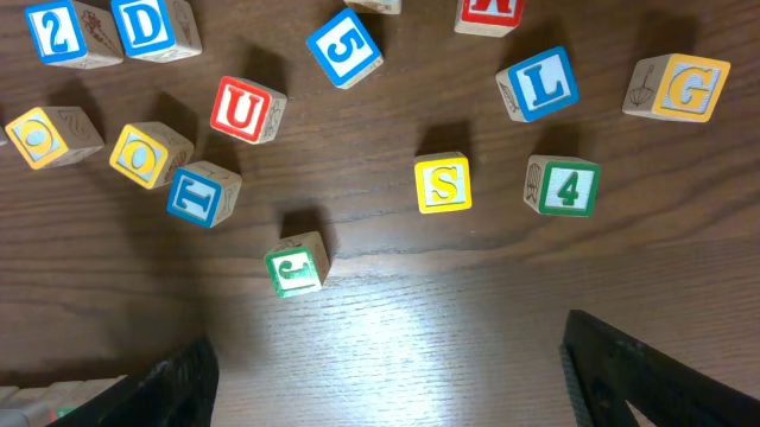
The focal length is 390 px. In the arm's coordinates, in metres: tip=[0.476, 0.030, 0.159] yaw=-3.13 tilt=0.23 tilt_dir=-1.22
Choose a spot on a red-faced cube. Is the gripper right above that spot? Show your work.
Red-faced cube: pixel (249, 107)
Going straight down, the gripper lands at: (396, 212)
Gap right in the picture ≈ -0.082 m
Gap up in the picture ≈ 0.066 m
Picture right, in the arm's axes = (cos(yaw), sin(yaw)) = (cos(-3.13), sin(-3.13)) = (-1.000, -0.012)
Picture up, in the arm's axes = (-sin(yaw), cos(yaw)) = (0.012, -1.000)
Move = gap right * picture right + gap up * picture up = -0.082 * (-1.000, -0.012) + 0.066 * (0.012, -1.000) = (0.083, -0.065) m
Goal = tip + move = (0.476, 0.030) + (0.083, -0.065) = (0.559, -0.035) m
Length of the move = sqrt(0.083^2 + (-0.065)^2) = 0.105 m
Lined up (within 0.02 m)? 0.105 >= 0.02, so no
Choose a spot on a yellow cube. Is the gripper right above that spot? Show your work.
Yellow cube: pixel (442, 170)
Going straight down, the gripper lands at: (396, 212)
Gap right in the picture ≈ 0.026 m
Gap up in the picture ≈ 0.032 m
Picture right, in the arm's axes = (cos(yaw), sin(yaw)) = (cos(-3.13), sin(-3.13)) = (-1.000, -0.012)
Picture up, in the arm's axes = (-sin(yaw), cos(yaw)) = (0.012, -1.000)
Move = gap right * picture right + gap up * picture up = 0.026 * (-1.000, -0.012) + 0.032 * (0.012, -1.000) = (-0.026, -0.032) m
Goal = tip + move = (0.476, 0.030) + (-0.026, -0.032) = (0.450, -0.002) m
Length of the move = sqrt((-0.026)^2 + (-0.032)^2) = 0.041 m
Lined up (within 0.02 m)? 0.041 >= 0.02, so no
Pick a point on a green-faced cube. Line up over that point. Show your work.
Green-faced cube: pixel (563, 177)
Going straight down, the gripper lands at: (396, 212)
Gap right in the picture ≈ 0.092 m
Gap up in the picture ≈ 0.030 m
Picture right, in the arm's axes = (cos(yaw), sin(yaw)) = (cos(-3.13), sin(-3.13)) = (-1.000, -0.012)
Picture up, in the arm's axes = (-sin(yaw), cos(yaw)) = (0.012, -1.000)
Move = gap right * picture right + gap up * picture up = 0.092 * (-1.000, -0.012) + 0.030 * (0.012, -1.000) = (-0.092, -0.031) m
Goal = tip + move = (0.476, 0.030) + (-0.092, -0.031) = (0.384, -0.001) m
Length of the move = sqrt((-0.092)^2 + (-0.031)^2) = 0.097 m
Lined up before moving (within 0.02 m)? 0.097 >= 0.02, so no
